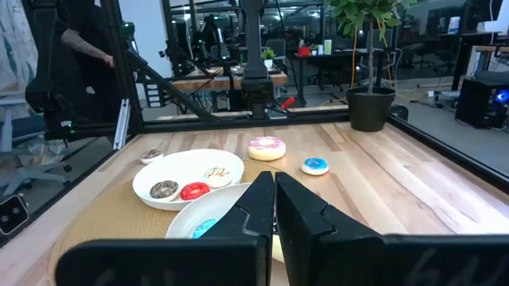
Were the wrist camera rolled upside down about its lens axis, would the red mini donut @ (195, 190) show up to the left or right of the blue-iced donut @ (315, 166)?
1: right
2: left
1
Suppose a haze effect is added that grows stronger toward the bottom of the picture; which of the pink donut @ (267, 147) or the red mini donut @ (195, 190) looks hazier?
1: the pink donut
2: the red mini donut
2
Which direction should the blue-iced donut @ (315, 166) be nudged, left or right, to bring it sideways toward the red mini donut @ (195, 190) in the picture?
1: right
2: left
2
